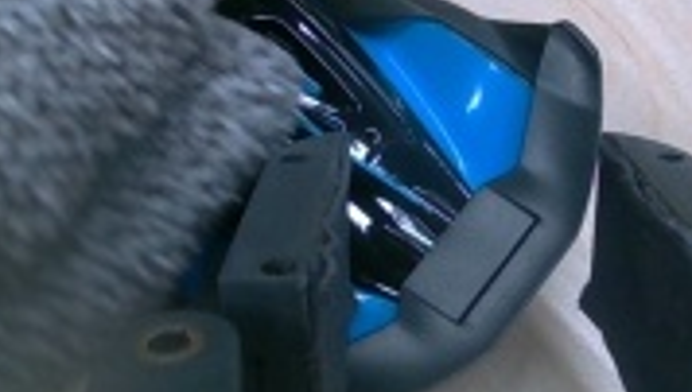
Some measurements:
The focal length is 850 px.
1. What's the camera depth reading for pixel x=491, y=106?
11.4 cm
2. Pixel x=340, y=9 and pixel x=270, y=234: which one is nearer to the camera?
pixel x=270, y=234
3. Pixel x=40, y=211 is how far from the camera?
8.9 cm
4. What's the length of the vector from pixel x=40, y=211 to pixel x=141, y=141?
1.8 cm
